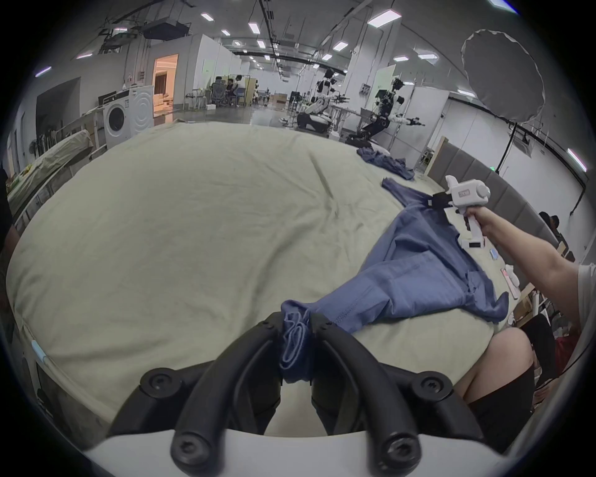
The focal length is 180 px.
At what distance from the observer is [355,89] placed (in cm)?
416.0

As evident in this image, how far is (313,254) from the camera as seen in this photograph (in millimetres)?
238

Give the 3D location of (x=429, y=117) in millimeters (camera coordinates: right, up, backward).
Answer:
(2153, 1993, -1874)

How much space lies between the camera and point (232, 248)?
212mm

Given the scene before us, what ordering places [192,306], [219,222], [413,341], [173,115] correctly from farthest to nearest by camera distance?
[173,115]
[219,222]
[413,341]
[192,306]

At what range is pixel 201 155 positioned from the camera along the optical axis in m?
0.403

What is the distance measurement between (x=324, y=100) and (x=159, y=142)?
3963 mm

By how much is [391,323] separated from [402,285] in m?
0.055

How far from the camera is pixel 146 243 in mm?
180

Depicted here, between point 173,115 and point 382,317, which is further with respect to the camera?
point 173,115

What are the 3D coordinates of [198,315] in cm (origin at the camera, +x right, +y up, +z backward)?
(-9.7, -7.5, -14.4)

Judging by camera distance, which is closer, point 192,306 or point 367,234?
point 192,306

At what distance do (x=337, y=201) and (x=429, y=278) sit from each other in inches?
9.30

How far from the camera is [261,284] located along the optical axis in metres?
0.187

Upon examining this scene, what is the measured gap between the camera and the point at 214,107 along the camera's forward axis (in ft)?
14.020

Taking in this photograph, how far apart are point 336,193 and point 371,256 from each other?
194 mm

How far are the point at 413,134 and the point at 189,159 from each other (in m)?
3.497

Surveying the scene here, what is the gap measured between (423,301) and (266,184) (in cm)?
34.7

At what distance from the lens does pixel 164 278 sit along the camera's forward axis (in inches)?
6.21

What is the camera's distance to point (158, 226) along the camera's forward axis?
204 mm

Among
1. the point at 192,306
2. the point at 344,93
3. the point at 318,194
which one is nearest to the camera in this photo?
the point at 192,306

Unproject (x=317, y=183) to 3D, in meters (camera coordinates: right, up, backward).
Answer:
(0.045, 0.134, -0.405)

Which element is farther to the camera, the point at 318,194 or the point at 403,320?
the point at 318,194
